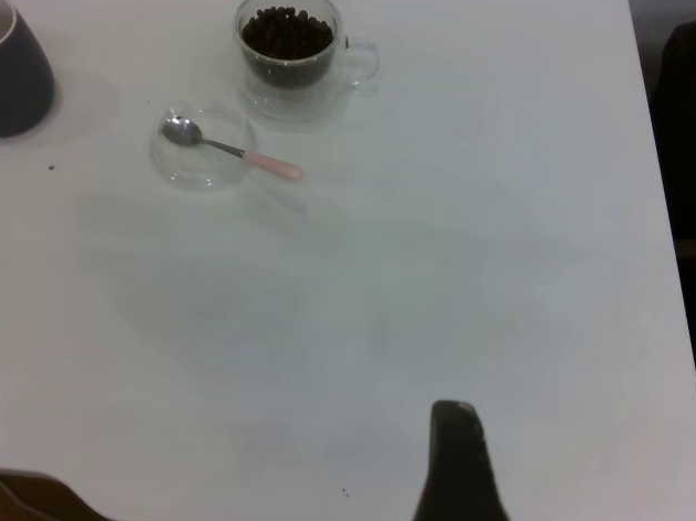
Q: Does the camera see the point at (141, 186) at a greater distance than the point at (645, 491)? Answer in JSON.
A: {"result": true}
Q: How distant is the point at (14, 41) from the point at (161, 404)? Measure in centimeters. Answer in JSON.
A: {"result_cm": 29.4}
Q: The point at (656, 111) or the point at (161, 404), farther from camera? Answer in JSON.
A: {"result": "point at (656, 111)"}
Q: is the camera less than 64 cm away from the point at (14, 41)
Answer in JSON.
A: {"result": true}
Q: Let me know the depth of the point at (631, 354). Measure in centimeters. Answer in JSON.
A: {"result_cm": 50.3}
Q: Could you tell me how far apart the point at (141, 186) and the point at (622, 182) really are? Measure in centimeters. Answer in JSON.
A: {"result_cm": 40.3}
